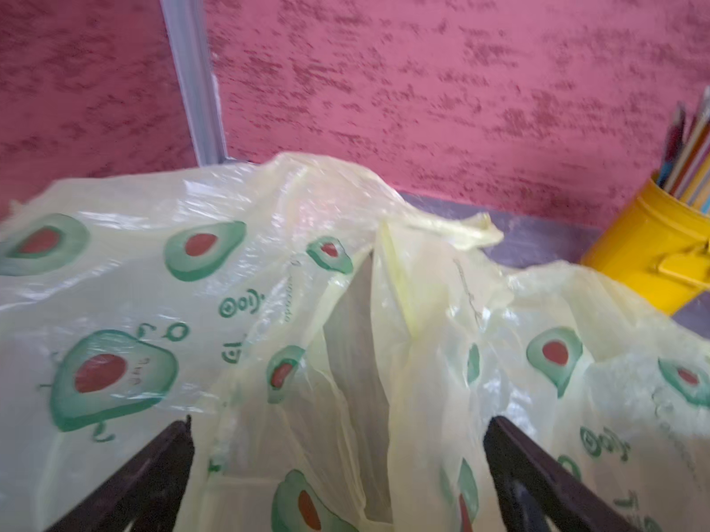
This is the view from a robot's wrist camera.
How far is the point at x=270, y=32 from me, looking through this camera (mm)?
360 mm, roughly.
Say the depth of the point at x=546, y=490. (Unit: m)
Roughly 0.072 m.
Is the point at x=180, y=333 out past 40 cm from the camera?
nope
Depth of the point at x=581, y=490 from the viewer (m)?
It's about 0.069 m away.
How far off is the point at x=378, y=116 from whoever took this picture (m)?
Roughly 0.406 m.
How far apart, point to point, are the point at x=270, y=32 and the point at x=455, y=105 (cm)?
24.6 cm
